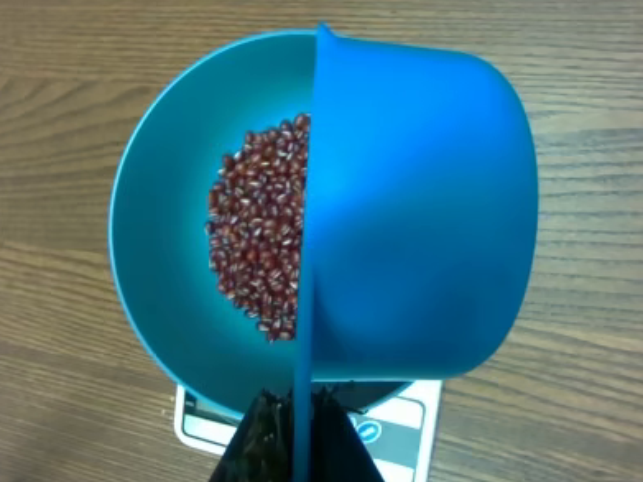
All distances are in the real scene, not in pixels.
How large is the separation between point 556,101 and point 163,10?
10.19 inches

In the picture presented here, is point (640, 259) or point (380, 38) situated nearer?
point (640, 259)

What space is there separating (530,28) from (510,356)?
0.185 meters

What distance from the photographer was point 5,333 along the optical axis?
377 millimetres

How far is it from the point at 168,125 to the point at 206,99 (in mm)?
22

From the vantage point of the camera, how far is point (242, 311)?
289 mm

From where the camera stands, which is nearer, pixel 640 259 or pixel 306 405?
pixel 306 405

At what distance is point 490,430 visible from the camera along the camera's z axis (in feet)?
0.987

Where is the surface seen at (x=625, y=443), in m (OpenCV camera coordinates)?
(0.160, 0.107, 0.285)

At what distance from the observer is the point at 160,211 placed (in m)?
0.270

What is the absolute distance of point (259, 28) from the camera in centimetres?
34.0

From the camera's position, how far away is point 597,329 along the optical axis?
290 millimetres

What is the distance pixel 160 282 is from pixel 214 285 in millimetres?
35

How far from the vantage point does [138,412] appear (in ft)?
1.150

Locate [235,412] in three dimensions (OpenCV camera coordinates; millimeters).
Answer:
(-36, 73, 228)

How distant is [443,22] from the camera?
0.313 metres

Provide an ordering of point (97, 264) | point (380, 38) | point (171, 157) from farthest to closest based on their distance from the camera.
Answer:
1. point (97, 264)
2. point (380, 38)
3. point (171, 157)

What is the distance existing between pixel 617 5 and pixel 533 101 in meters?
0.068

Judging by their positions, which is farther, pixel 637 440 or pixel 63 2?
pixel 63 2

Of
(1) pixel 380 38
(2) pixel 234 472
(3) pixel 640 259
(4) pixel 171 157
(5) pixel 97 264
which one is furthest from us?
(5) pixel 97 264

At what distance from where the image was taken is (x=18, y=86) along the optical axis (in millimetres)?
382

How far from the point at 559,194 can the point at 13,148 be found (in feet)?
1.211

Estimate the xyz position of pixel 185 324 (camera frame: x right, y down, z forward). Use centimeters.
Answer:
(-6.7, 4.1, 26.2)
